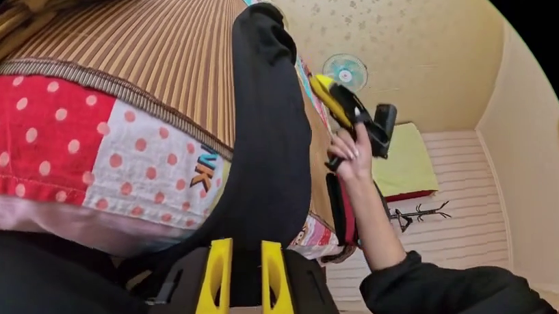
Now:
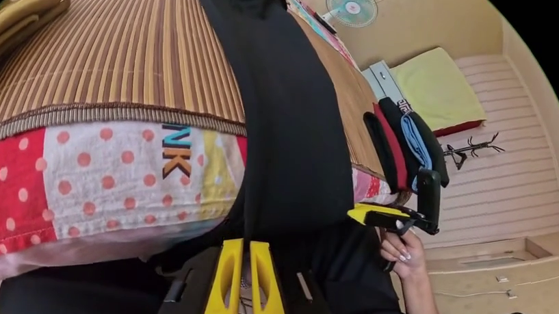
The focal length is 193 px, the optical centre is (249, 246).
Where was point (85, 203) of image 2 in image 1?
[125, 182]
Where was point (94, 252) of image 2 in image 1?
[97, 234]
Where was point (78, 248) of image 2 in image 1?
[86, 224]
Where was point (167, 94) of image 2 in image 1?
[208, 119]
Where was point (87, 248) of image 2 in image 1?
[94, 227]
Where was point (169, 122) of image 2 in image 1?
[206, 145]
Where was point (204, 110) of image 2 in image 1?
[229, 144]
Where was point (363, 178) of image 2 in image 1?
[319, 228]
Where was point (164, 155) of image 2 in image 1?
[196, 169]
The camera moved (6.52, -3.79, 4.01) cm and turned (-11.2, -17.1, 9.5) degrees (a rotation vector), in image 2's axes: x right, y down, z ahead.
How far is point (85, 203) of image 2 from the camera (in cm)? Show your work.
Same point in image 1: (125, 182)
Lens distortion: too large to triangulate
Depth by eye ≈ 13.1 cm
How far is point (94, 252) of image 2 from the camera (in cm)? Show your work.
Same point in image 1: (97, 234)
Lens distortion: too large to triangulate
Depth by eye ≈ 18.9 cm
